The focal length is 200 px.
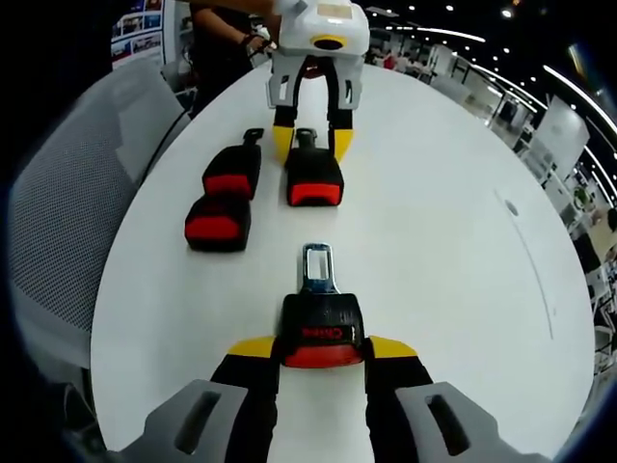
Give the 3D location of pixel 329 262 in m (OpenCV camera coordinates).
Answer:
(0.011, 0.019, 0.158)

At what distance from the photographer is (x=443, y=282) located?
16.6 centimetres

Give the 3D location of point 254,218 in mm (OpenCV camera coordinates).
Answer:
(-56, -19, 184)

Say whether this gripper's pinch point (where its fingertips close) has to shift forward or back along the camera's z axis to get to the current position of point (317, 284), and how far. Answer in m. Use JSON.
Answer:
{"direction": "forward", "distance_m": 0.022}

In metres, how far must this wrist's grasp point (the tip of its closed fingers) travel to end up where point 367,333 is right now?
0.04

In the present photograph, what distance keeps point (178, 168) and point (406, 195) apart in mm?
296

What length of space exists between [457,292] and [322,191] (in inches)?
6.49

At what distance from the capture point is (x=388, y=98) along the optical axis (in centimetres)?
47.4

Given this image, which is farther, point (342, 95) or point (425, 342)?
point (342, 95)

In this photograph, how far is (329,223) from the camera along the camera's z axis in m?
0.19

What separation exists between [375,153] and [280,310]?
0.799 ft

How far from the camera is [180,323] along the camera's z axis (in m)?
0.12

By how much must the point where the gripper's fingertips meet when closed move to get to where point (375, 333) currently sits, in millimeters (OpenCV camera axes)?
(41, 9, 12)

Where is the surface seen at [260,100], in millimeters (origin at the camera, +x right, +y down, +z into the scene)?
(-118, -301, 362)

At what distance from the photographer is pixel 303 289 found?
0.476 feet

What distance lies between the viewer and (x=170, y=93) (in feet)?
0.80

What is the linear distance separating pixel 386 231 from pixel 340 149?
0.348 feet

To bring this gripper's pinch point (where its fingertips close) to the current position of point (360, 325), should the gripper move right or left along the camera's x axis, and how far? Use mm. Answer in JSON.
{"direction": "right", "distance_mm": 23}

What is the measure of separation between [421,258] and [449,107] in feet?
3.06

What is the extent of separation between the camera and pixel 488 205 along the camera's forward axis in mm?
249

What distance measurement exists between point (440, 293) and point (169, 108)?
0.51m

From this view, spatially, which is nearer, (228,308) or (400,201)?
(228,308)

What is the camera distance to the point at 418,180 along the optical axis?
0.25 meters

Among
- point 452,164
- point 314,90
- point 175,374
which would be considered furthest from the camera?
point 314,90

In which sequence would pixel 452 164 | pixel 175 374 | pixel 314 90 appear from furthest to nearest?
pixel 314 90, pixel 452 164, pixel 175 374

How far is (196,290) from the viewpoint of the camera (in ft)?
0.46

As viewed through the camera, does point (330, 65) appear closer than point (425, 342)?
No
